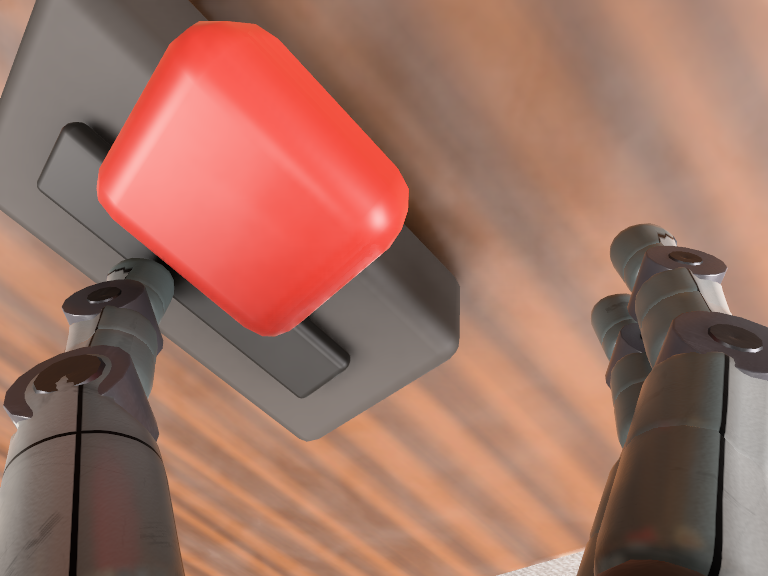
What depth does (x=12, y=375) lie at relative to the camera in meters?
0.27

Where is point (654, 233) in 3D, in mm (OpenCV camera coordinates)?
(72, -15, 110)

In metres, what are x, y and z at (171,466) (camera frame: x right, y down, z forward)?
(-0.153, 0.128, 0.297)

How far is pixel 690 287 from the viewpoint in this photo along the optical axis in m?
0.08

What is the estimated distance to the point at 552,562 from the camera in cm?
156.1

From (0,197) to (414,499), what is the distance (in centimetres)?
26.1

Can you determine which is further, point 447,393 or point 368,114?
point 447,393

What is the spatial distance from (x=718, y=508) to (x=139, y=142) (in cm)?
8.7

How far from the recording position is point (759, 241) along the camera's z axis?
156 mm

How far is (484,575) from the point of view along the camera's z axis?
0.30 meters

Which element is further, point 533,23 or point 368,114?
point 368,114

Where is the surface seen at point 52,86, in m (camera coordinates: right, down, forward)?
(-0.093, -0.057, 0.116)

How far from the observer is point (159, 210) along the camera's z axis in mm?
68

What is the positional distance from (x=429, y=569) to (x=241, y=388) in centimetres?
24.2

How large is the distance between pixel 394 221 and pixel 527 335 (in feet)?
0.48

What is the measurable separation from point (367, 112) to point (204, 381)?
7.16 inches

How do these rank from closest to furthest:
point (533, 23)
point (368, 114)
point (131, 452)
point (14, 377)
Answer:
point (131, 452) < point (533, 23) < point (368, 114) < point (14, 377)

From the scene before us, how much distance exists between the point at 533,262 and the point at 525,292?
0.049 ft

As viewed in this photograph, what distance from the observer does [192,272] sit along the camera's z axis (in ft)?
0.24

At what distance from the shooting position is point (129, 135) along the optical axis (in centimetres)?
6.4

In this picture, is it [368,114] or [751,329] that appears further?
[368,114]

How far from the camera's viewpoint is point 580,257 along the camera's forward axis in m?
0.17

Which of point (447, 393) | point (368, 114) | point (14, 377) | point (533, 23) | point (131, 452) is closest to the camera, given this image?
point (131, 452)
